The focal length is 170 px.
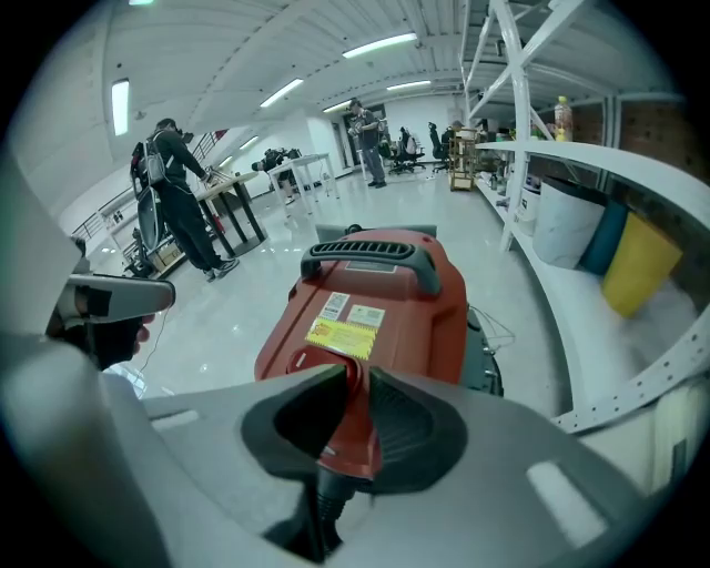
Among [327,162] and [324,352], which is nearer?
[324,352]

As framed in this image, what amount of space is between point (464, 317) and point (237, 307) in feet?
3.84

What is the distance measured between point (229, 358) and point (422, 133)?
21.293 ft

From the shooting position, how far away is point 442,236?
1045 mm

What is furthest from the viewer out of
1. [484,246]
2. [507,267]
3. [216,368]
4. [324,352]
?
[484,246]

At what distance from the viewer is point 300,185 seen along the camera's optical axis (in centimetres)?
199.7

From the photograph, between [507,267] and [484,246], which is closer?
[507,267]

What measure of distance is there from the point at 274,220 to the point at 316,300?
2976 mm

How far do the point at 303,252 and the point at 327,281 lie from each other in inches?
47.72

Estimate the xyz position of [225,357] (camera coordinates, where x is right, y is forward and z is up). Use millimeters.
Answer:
(-640, 646, -359)

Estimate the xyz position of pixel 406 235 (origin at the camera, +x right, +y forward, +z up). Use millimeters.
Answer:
(65, 213, 64)

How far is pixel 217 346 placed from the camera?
2.322 feet

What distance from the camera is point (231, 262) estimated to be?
4.663 feet

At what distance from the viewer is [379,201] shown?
201.8cm

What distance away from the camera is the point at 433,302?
138mm

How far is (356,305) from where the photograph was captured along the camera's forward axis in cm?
15.4

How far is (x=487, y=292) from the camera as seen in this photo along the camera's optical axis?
62.5cm
